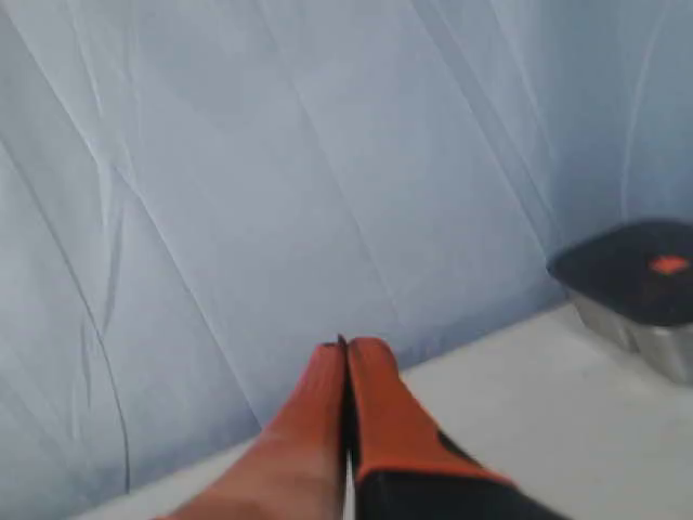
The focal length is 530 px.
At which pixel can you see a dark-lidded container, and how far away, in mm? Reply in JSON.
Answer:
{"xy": [639, 284], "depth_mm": 558}

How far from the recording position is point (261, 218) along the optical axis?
71.3 cm

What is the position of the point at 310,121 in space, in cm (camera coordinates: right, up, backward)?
(-4.5, 15.0, -69.1)

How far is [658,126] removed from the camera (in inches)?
29.19

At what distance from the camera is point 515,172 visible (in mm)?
732

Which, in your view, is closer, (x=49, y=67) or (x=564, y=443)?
(x=564, y=443)

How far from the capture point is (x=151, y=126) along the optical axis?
26.67 inches

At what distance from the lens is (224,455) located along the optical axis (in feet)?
2.35

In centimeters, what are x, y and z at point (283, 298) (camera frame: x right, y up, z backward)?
(-8.6, -8.5, -73.9)

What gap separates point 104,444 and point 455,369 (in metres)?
0.51

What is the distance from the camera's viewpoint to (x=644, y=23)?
0.71m

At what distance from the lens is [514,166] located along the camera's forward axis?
2.394 ft

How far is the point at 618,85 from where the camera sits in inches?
28.52

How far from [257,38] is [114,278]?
366mm

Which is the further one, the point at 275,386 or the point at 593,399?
the point at 275,386

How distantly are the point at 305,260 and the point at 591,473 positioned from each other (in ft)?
1.38

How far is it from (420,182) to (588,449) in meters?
0.38

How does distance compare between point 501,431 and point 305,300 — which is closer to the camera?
point 501,431
